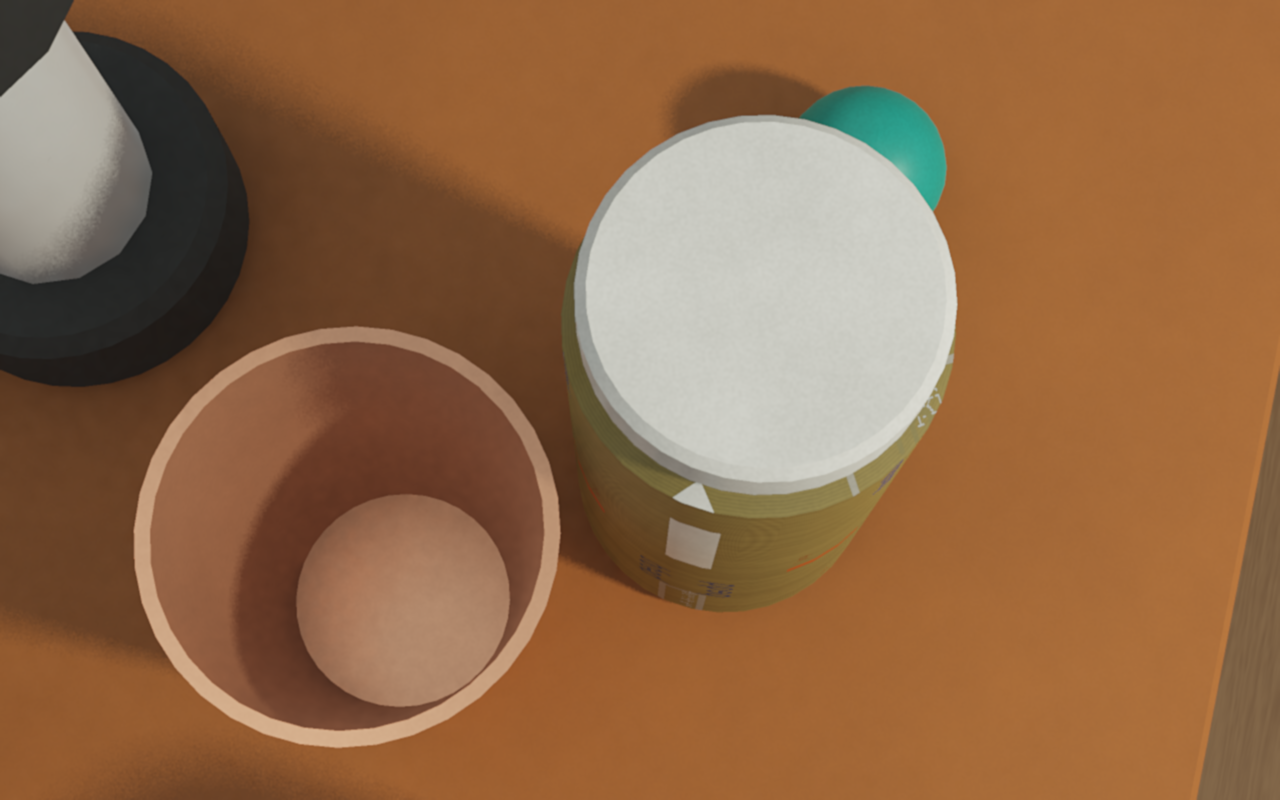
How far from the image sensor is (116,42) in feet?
1.530

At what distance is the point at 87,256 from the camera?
0.443 m

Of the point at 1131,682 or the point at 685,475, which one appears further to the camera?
the point at 1131,682

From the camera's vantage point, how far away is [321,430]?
1.378 ft

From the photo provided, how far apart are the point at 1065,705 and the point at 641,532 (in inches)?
5.21

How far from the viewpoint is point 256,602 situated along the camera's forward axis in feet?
1.420

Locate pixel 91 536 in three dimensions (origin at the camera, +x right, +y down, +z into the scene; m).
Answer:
(-0.133, 0.033, 0.471)

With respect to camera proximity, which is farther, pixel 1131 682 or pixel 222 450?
pixel 1131 682

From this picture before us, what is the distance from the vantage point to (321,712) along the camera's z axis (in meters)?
0.401

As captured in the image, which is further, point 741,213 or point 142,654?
point 142,654

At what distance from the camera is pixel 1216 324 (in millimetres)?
486

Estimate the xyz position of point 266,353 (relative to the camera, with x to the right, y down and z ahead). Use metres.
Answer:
(-0.073, -0.009, 0.379)

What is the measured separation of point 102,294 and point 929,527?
0.203 m

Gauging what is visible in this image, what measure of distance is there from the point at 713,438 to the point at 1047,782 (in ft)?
0.598

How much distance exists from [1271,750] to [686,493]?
96.7 cm

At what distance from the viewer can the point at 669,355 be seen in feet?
1.063

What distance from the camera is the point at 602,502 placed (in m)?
0.402
